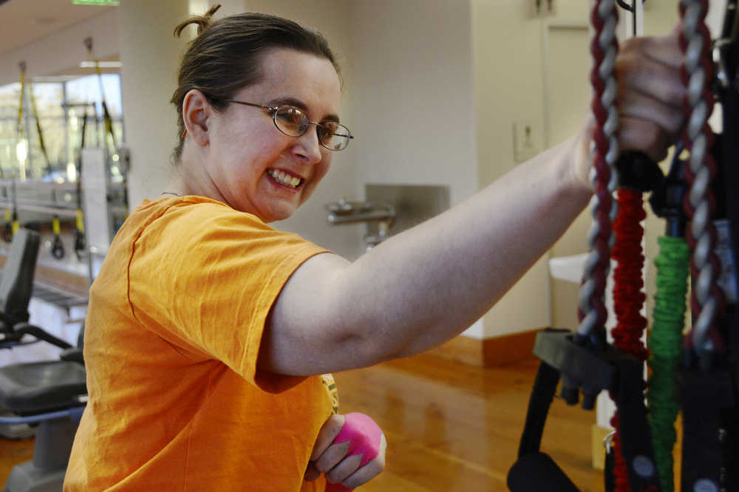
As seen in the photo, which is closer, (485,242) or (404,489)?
(485,242)

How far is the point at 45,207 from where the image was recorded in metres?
8.05

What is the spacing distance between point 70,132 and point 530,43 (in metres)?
7.03

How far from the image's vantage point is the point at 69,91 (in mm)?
9133

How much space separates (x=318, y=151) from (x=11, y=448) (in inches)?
125

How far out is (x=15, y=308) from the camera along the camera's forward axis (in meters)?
3.75

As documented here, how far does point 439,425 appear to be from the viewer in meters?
3.43

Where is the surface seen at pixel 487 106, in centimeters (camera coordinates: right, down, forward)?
(68, -81, 427)

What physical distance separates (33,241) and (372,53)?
246 cm

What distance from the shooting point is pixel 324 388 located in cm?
100

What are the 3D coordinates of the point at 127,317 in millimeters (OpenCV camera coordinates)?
(-256, 76, 784)

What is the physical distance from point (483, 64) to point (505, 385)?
1811mm

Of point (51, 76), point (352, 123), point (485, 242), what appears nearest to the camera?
point (485, 242)

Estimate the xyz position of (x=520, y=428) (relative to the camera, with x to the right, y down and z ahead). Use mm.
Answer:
(678, 821, 3322)

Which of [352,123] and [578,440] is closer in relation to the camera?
[578,440]

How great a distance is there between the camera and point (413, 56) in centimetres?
464

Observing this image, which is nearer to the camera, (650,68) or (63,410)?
(650,68)

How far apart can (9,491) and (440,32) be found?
326cm

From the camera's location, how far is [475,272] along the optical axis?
484 mm

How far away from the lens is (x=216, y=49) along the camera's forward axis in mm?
924

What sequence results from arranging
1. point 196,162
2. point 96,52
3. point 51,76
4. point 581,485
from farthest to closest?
1. point 51,76
2. point 96,52
3. point 581,485
4. point 196,162

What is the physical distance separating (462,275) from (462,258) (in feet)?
0.04

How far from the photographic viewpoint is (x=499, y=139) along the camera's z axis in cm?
433
